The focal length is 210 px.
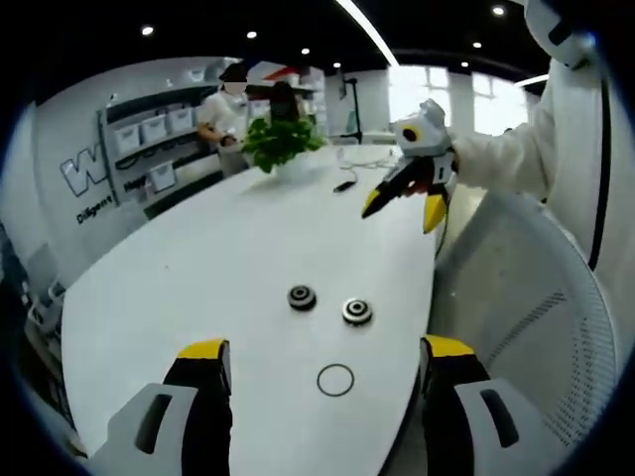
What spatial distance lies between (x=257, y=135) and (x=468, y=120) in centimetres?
540.0

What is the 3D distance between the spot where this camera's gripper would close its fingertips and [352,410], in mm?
142

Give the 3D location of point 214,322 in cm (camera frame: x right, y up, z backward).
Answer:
(-17.7, -12.9, -29.8)

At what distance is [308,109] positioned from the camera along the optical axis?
3.541 m

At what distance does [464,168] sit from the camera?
10.86 inches

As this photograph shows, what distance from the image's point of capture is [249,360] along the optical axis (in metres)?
0.241

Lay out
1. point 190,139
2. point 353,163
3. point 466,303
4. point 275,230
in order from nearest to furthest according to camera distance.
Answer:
1. point 466,303
2. point 275,230
3. point 353,163
4. point 190,139

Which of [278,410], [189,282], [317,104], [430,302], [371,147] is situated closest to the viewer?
[278,410]

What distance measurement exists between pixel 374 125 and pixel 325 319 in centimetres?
556.8

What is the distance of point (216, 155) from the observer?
7.571 feet

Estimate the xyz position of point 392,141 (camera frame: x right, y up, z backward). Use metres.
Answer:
(1.098, 1.622, -2.936)

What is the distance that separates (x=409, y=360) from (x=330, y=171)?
3.098 ft

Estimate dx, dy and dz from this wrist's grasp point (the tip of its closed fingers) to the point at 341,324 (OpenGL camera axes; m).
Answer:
(0.023, -0.056, -0.168)

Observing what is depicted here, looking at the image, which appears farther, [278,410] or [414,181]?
[414,181]

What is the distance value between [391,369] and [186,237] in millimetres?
661

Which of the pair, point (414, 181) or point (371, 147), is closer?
point (414, 181)

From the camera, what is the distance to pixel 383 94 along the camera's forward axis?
4.187 metres

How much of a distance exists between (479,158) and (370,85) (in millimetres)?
5600

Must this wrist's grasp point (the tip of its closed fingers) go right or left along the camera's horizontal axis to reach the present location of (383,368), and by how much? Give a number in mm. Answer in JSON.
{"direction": "right", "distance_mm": 70}

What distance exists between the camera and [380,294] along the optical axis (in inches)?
12.70

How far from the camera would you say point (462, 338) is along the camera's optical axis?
217 millimetres

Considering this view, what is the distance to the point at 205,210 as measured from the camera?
761mm

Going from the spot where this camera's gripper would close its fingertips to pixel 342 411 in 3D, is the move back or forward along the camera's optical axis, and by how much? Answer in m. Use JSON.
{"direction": "forward", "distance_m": 0.063}

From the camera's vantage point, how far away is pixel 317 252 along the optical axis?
438 mm

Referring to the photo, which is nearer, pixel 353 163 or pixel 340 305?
pixel 340 305

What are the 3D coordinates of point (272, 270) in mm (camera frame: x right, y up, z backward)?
(-99, -52, -404)

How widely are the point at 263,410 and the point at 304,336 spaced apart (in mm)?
119
